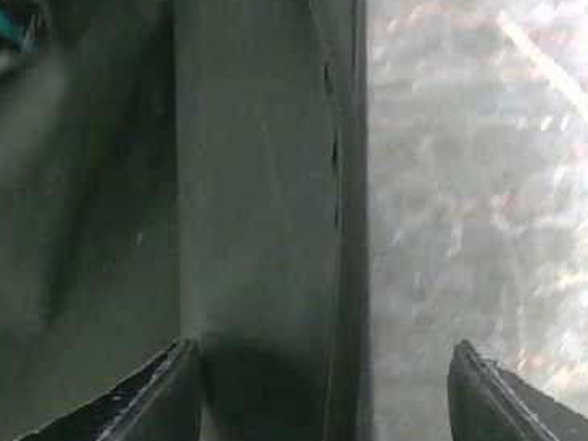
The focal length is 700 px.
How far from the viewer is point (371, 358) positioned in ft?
0.834

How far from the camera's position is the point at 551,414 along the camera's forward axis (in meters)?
0.097

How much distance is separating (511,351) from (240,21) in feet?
0.507

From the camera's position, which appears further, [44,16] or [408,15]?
[408,15]

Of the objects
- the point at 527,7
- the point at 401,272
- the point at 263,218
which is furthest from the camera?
the point at 527,7

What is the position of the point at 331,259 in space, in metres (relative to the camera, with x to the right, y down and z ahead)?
(0.007, 0.008, 0.136)

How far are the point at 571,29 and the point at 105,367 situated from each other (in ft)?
0.728

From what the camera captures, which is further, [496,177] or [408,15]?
[408,15]

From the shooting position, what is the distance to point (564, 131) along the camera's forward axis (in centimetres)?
26.8

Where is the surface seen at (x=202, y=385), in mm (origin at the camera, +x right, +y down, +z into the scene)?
(-19, 34, 144)

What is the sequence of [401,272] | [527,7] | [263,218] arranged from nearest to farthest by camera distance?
[263,218]
[401,272]
[527,7]

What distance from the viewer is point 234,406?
148mm

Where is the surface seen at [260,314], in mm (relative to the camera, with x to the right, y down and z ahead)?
(-7, 20, 146)

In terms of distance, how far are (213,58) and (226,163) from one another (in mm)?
25

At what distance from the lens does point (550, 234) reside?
0.257m

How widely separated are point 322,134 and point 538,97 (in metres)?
0.163

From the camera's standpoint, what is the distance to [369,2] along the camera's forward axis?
299 mm

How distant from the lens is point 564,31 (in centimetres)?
28.1

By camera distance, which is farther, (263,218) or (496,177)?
(496,177)

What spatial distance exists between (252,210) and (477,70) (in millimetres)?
165

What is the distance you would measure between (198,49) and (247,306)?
0.063 metres

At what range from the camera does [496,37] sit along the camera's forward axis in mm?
285

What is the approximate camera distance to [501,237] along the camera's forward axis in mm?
259
